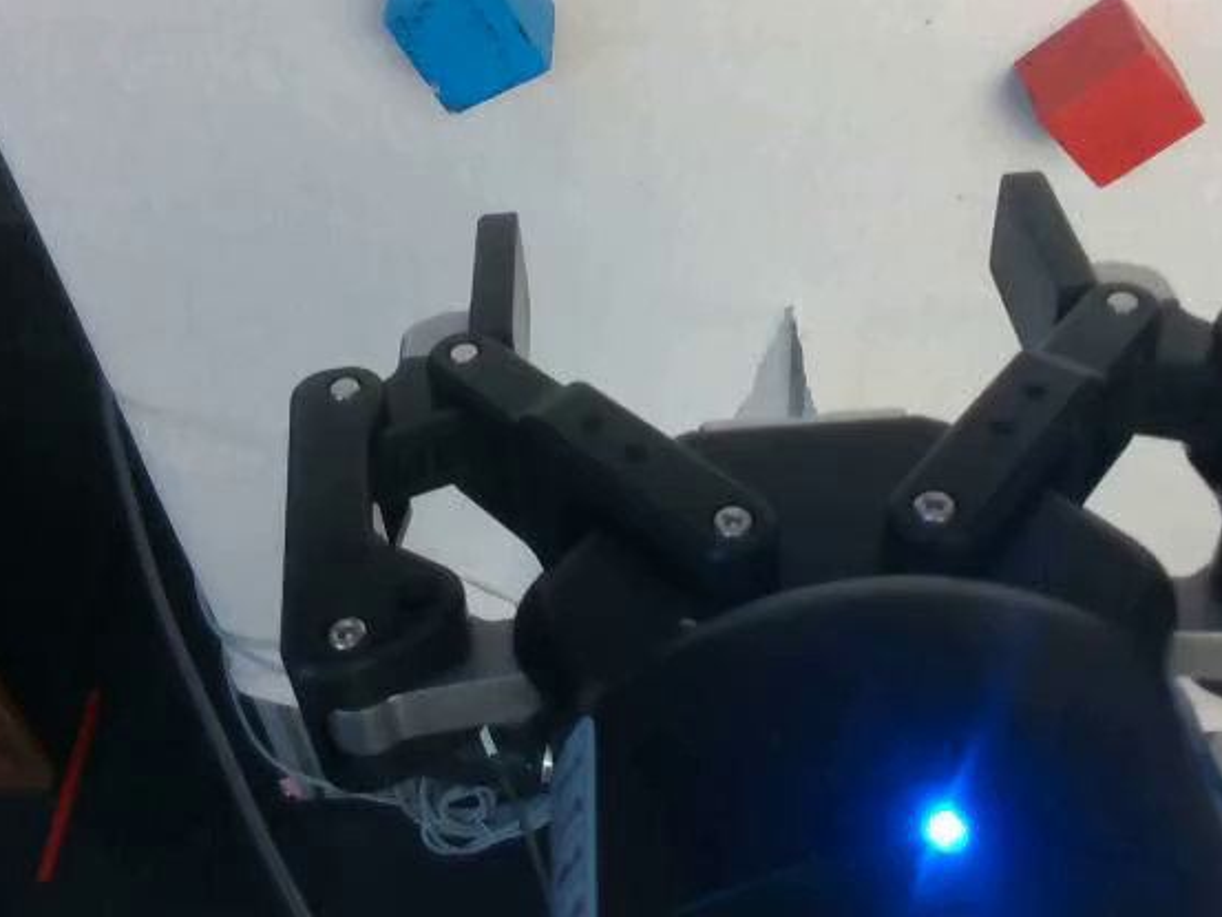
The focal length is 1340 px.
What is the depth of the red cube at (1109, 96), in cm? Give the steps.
True span: about 6.6 cm
Edge pixels: (1062, 30), (1152, 156)
Apparent span = sqrt((1152 - 1062)^2 + (156 - 30)^2) = 155 px
Distance from the camera = focal length * true span / apparent span = 1340 * 6.6 / 155 = 57.1 cm
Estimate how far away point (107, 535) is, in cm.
123.9
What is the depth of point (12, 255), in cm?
159.7
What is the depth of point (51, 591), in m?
1.22
